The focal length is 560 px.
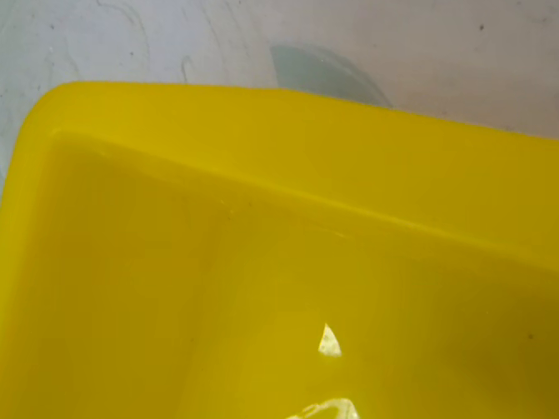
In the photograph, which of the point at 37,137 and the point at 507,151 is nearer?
the point at 507,151

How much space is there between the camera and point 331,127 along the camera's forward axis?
9.4 centimetres

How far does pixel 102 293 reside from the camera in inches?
5.28

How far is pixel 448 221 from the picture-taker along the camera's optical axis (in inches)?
3.35

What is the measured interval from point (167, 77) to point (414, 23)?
89mm

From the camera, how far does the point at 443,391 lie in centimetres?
14.4

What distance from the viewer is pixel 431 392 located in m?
0.145

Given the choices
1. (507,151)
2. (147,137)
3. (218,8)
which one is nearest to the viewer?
(507,151)

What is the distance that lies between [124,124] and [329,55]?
85mm

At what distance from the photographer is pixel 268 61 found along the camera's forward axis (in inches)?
7.28

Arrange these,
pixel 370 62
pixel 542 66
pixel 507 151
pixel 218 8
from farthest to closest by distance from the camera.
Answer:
pixel 218 8, pixel 370 62, pixel 542 66, pixel 507 151

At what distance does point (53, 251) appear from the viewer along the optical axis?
0.121m

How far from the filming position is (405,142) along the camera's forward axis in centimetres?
8.9

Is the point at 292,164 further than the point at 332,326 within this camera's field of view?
No

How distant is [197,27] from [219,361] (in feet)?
0.355

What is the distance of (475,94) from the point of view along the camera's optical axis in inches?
6.09

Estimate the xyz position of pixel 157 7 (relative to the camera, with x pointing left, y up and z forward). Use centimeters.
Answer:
(4.5, 7.0, 20.9)

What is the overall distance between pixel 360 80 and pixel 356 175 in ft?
0.280

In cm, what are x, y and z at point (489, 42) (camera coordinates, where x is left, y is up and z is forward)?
(-5.9, 4.3, 15.5)

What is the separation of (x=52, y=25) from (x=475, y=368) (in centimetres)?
20.2

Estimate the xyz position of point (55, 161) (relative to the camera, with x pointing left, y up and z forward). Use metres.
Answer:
(0.046, 0.009, 0.117)

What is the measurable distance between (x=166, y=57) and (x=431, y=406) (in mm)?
141
